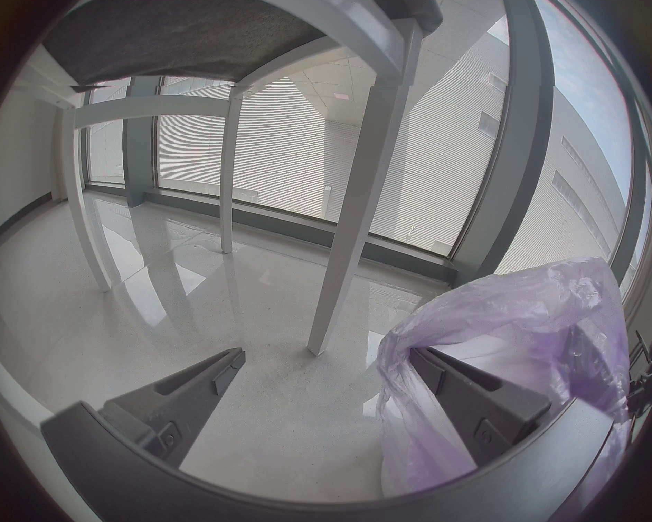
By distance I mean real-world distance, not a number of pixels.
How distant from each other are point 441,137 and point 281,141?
0.516 meters

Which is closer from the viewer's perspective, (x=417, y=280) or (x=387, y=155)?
(x=387, y=155)

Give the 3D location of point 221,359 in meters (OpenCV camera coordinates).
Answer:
(-0.053, 0.050, 0.075)

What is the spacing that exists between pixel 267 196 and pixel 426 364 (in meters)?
0.681

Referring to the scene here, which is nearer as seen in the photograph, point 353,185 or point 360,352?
point 353,185

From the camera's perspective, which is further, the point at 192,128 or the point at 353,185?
the point at 192,128

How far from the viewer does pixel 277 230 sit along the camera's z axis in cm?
59.2

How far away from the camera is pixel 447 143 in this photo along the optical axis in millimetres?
425

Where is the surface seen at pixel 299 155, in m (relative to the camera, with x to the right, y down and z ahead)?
(-0.086, -0.350, 0.538)

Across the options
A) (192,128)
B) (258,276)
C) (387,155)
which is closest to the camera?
(387,155)

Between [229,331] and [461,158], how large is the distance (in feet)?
2.490

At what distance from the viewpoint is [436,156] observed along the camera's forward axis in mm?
453

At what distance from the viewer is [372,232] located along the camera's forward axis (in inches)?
24.39

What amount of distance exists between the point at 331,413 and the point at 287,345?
0.125 metres

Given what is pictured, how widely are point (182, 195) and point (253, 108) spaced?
0.471m

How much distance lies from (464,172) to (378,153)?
0.559 metres

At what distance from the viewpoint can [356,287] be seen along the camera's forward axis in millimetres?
456

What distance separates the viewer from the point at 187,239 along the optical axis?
0.470 metres

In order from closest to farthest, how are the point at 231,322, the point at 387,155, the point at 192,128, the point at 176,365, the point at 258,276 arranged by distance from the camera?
1. the point at 387,155
2. the point at 176,365
3. the point at 231,322
4. the point at 258,276
5. the point at 192,128

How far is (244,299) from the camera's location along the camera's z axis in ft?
1.111

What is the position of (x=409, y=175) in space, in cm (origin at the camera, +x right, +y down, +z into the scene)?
(26.6, -26.9, 50.3)

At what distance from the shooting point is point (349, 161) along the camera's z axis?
0.521 metres

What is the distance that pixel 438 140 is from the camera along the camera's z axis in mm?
429
